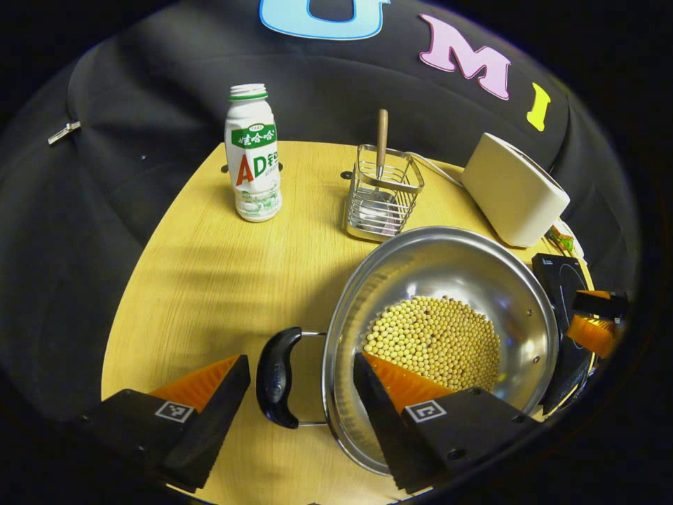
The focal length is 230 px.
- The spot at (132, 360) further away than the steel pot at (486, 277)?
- No.
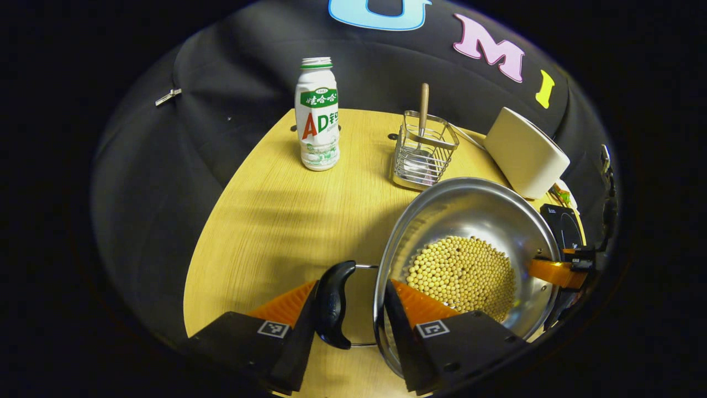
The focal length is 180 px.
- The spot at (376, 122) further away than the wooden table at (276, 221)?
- Yes.
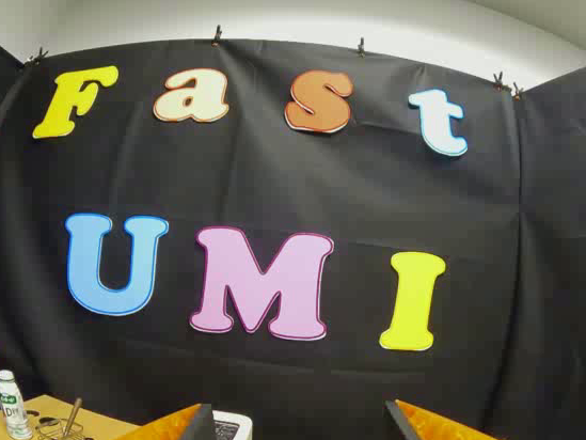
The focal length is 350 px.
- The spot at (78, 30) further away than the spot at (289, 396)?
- Yes.
